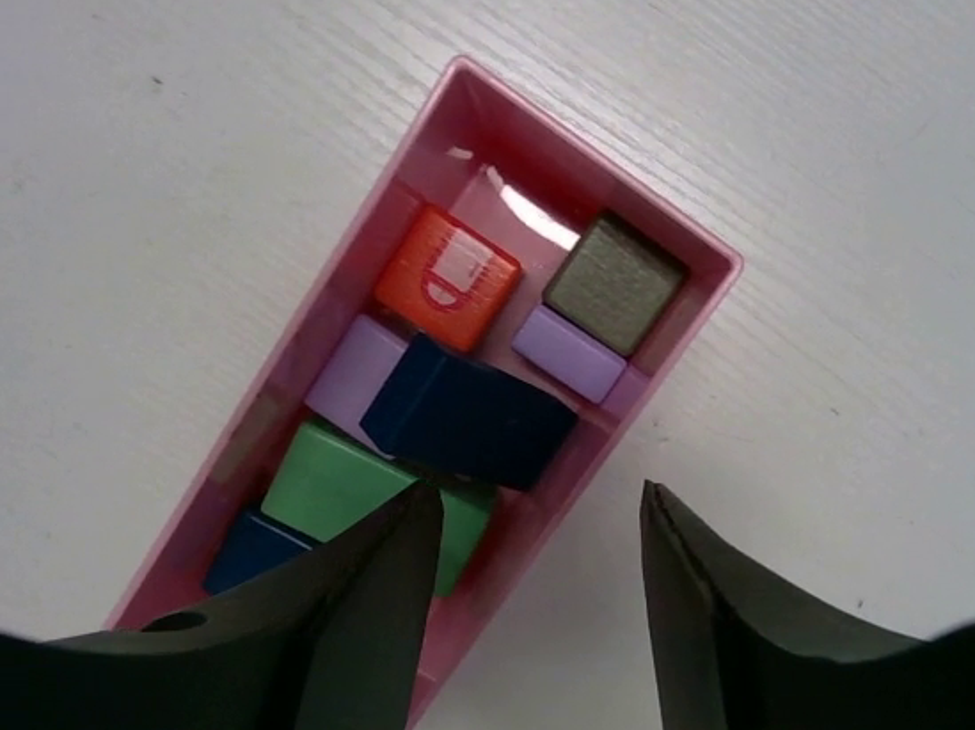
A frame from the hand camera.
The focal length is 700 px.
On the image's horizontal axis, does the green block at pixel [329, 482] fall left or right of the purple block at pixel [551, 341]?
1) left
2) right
1

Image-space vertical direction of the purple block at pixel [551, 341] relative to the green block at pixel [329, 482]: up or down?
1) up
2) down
1

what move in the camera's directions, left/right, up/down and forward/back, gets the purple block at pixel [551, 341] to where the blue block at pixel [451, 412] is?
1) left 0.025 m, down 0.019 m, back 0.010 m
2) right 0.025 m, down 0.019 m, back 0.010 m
1

